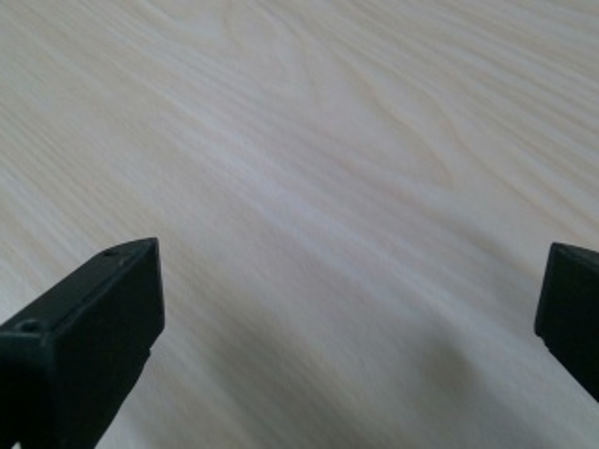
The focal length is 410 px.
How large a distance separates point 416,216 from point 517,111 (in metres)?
0.065

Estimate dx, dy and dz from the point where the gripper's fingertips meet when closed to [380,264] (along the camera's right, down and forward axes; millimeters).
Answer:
(15, 6, 17)

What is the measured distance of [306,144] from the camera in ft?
0.479

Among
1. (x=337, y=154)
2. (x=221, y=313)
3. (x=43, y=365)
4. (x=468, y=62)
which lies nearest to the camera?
(x=43, y=365)

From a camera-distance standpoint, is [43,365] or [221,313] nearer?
[43,365]

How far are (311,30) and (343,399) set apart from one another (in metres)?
0.142

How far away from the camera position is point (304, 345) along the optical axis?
118mm

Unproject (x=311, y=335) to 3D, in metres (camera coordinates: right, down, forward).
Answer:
(0.004, 0.033, 0.119)

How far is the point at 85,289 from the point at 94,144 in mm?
94

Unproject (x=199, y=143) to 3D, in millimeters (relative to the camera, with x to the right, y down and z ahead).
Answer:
(-35, -29, 145)

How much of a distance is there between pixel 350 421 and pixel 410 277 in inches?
1.81

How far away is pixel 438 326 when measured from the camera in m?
0.121

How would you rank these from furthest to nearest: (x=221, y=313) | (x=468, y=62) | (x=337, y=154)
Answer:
1. (x=468, y=62)
2. (x=337, y=154)
3. (x=221, y=313)

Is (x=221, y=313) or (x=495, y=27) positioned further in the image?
(x=495, y=27)

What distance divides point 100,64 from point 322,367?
0.139m

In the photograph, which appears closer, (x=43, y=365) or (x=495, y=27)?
(x=43, y=365)

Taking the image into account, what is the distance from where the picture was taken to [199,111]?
0.150m

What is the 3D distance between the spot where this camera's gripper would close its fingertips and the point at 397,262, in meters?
0.027

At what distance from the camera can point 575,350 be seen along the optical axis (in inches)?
3.07

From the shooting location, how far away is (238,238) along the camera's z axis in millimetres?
130

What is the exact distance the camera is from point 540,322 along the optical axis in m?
0.087

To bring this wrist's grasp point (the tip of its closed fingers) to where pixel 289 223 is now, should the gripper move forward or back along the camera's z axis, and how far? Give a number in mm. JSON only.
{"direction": "forward", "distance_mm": 21}

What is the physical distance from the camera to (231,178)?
13.9 centimetres

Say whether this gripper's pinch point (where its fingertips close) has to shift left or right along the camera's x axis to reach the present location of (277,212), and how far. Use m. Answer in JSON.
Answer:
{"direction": "left", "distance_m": 0.018}

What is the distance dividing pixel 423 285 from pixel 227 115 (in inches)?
3.60

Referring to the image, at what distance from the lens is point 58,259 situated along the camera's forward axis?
126mm

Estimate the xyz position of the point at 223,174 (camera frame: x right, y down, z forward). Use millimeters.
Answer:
(-26, -17, 140)
